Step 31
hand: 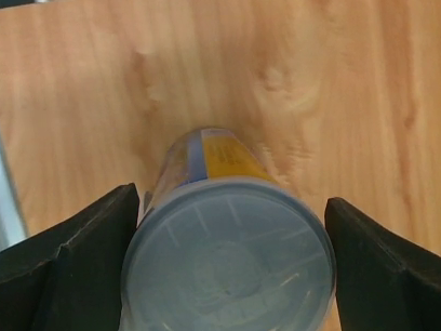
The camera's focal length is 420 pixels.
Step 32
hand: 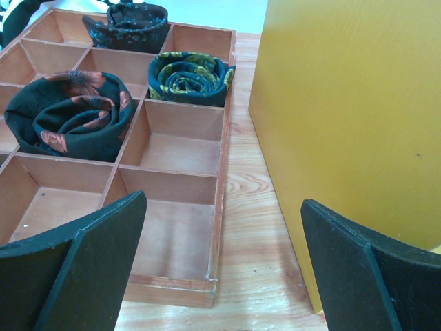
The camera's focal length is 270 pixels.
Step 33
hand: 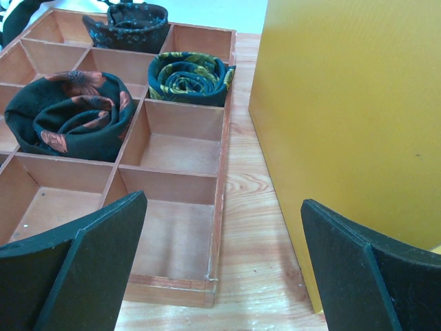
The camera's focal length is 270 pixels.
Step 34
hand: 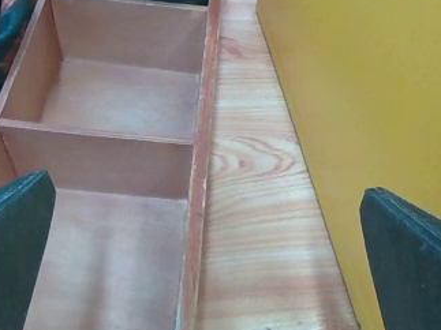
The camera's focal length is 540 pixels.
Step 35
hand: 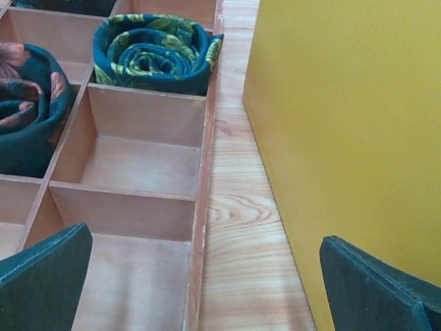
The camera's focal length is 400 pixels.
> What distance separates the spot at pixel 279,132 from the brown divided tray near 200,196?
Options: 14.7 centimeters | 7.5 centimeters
7.5 centimeters
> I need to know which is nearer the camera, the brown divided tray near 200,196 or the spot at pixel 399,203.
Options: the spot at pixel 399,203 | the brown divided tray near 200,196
the spot at pixel 399,203
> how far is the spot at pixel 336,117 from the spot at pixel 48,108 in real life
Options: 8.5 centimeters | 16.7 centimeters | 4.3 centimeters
16.7 centimeters
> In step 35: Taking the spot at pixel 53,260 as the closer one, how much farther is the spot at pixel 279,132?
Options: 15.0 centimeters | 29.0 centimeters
15.0 centimeters
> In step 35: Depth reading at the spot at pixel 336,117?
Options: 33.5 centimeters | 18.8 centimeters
18.8 centimeters
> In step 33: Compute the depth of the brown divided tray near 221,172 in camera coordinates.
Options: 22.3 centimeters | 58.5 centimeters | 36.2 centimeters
22.3 centimeters
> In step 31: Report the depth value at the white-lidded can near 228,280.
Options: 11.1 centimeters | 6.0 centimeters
11.1 centimeters
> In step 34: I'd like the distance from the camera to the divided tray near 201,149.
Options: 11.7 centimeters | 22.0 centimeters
22.0 centimeters
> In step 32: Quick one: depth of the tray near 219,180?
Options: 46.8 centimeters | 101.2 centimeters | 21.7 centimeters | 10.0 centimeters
21.7 centimeters
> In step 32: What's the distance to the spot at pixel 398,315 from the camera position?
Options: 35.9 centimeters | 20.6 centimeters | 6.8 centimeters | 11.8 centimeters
6.8 centimeters
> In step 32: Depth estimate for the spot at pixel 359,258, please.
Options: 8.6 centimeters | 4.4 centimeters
8.6 centimeters
